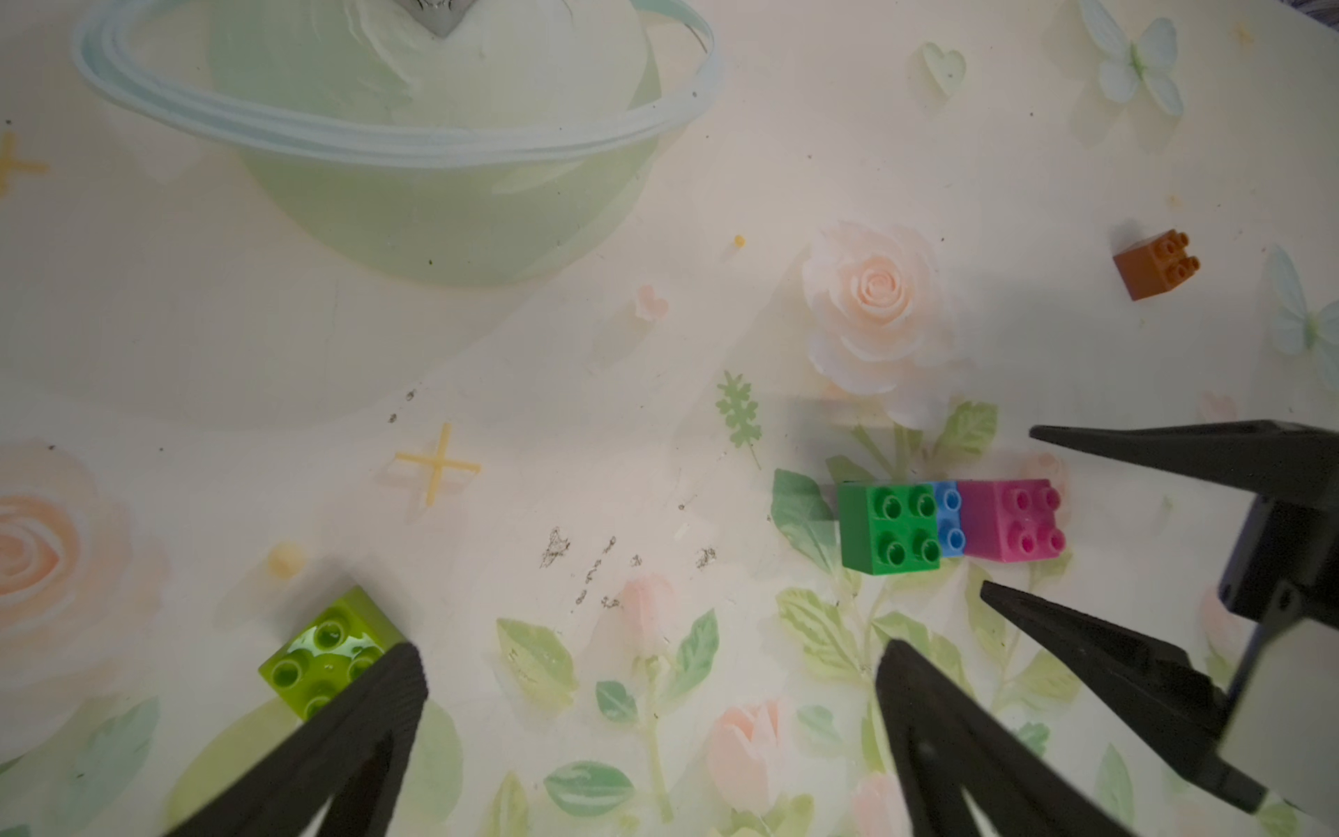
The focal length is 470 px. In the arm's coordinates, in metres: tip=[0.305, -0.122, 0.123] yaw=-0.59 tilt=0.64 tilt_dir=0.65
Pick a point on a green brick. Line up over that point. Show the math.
Green brick: at (351, 635)
Spot straight below the gripper: (592, 560)
Gap right in the picture ≈ -0.088 m
Gap up in the picture ≈ -0.017 m
Picture right, in the arm's axes = (cos(yaw), sin(yaw)) = (cos(-0.59), sin(-0.59)) = (0.831, -0.556)
Picture up, in the arm's axes = (-sin(yaw), cos(yaw)) = (0.556, 0.831)
Move = gap right × picture right + gap up × picture up = -0.088 × (0.831, -0.556) + (-0.017) × (0.556, 0.831) = (-0.083, 0.035) m
Goal = tip + move = (0.305, -0.122) + (-0.083, 0.035) = (0.222, -0.087) m
Distance to move = √((-0.083)² + 0.035²) = 0.090 m
Already lined up (within 0.02 m)? 0.090 ≥ 0.02, so no
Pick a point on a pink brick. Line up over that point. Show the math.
Pink brick: at (1011, 530)
Spot straight below the gripper: (592, 560)
Gap right in the picture ≈ 0.182 m
Gap up in the picture ≈ 0.012 m
Picture right, in the arm's axes = (cos(yaw), sin(yaw)) = (cos(-0.59), sin(-0.59)) = (0.831, -0.556)
Picture up, in the arm's axes = (-sin(yaw), cos(yaw)) = (0.556, 0.831)
Move = gap right × picture right + gap up × picture up = 0.182 × (0.831, -0.556) + 0.012 × (0.556, 0.831) = (0.158, -0.091) m
Goal = tip + move = (0.305, -0.122) + (0.158, -0.091) = (0.463, -0.213) m
Distance to move = √(0.158² + (-0.091)²) = 0.182 m
Already lined up (within 0.02 m)? 0.182 ≥ 0.02, so no
